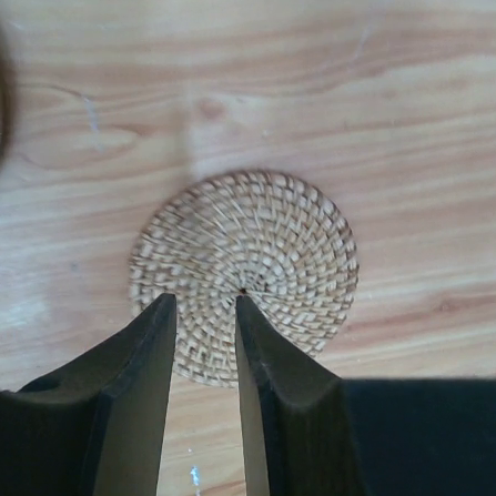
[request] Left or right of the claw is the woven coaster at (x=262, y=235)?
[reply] Looks like right.
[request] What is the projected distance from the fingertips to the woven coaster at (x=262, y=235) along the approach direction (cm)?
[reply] About 4.9 cm, forward only.
